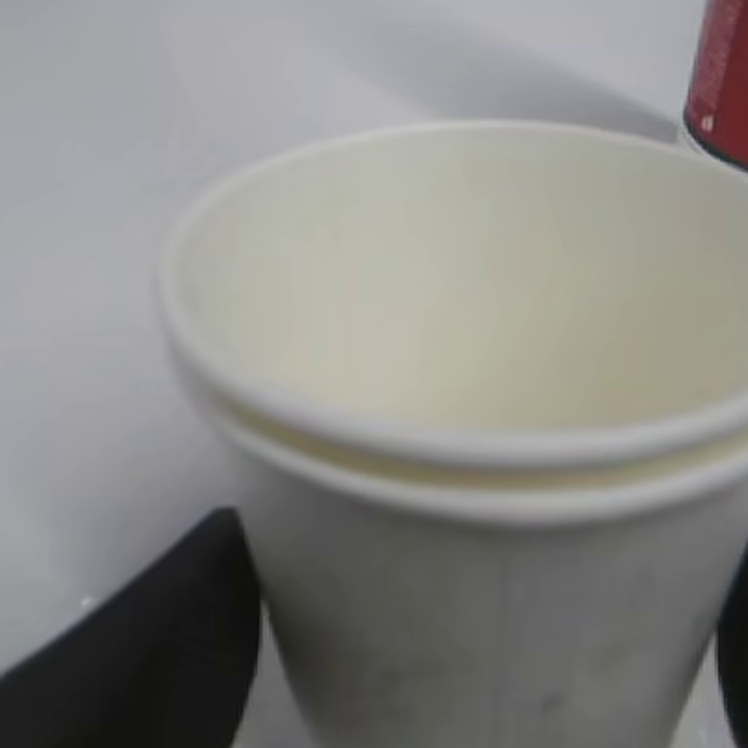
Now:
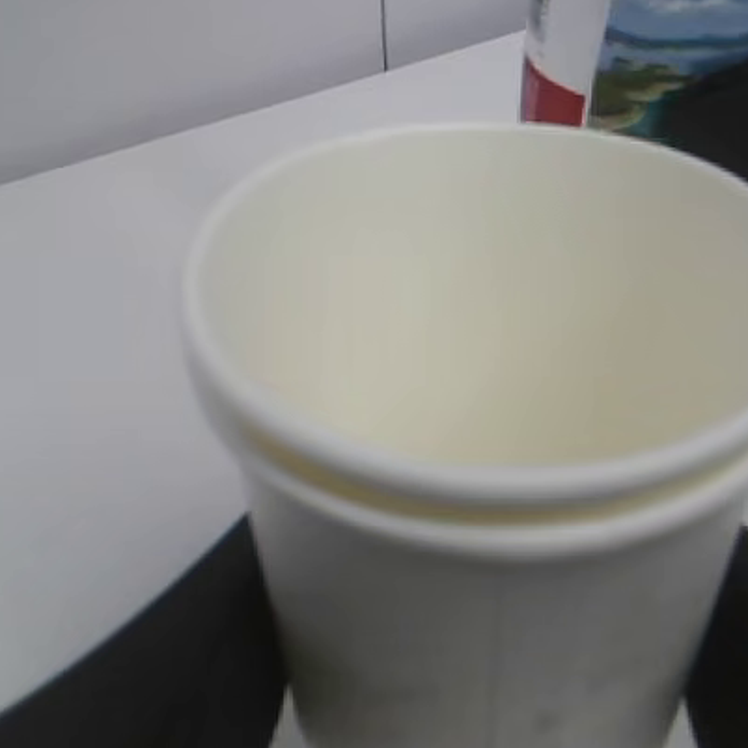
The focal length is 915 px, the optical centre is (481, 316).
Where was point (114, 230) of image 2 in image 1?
[124, 51]
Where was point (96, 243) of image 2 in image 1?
[104, 63]
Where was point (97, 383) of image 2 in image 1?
[107, 197]
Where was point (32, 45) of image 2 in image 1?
out of view
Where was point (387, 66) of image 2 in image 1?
out of view
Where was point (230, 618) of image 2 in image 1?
on the gripper
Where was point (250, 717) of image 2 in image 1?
on the gripper
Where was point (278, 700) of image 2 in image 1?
on the gripper
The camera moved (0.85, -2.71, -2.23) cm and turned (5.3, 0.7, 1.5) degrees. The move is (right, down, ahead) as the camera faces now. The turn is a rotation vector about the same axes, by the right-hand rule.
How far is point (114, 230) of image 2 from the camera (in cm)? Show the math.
Same point in image 1: (124, 51)
Lens distortion: small
Without the rotation = (124, 51) rotated by (-5.3, -0.7, -1.5) degrees = (113, 149)
Disparity in y = 149 - 230 = -81 px
Pixels from centre = 149 - 316 = -167 px
Depth = (focal length × move down - pixels from centre × move ahead) / disparity = (915 × (-2.71) - (-167) × (-2.23)) / (-81) = (-2479.65 - 372.41) / (-81) = -2852.06 / (-81) = 35.2 cm
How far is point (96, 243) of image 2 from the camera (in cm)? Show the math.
Same point in image 1: (104, 63)
Lens distortion: small
Without the rotation = (104, 63) rotated by (-5.3, -0.7, -1.5) degrees = (93, 161)
Disparity in y = 161 - 243 = -82 px
Pixels from centre = 161 - 316 = -155 px
Depth = (focal length × move down - pixels from centre × move ahead) / disparity = (915 × (-2.71) - (-155) × (-2.23)) / (-82) = (-2479.65 - 345.65) / (-82) = -2825.3 / (-82) = 34.5 cm
